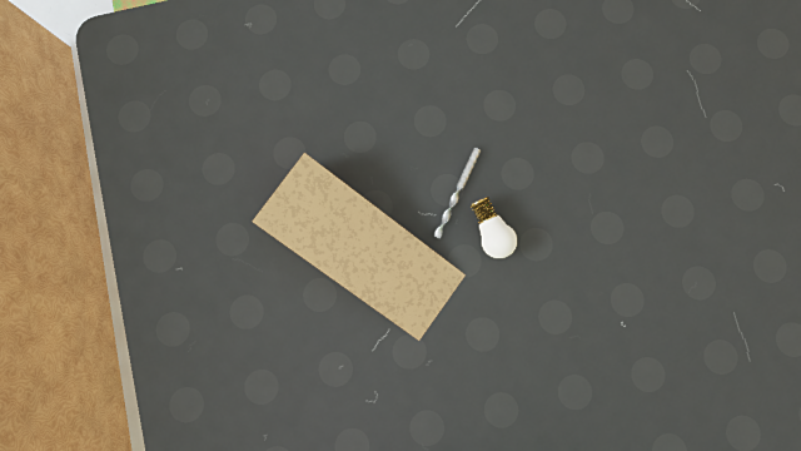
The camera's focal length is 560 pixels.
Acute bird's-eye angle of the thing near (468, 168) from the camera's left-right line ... 65 deg
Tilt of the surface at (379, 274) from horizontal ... 16 deg
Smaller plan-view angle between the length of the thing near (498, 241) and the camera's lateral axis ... 64 deg
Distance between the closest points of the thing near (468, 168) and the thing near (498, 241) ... 9 millimetres
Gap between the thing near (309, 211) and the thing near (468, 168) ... 7 millimetres
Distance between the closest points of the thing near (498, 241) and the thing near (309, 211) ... 18 millimetres
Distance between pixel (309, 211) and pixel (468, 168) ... 93 millimetres
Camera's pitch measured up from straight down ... 7 deg
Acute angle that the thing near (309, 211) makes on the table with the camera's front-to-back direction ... 54 deg
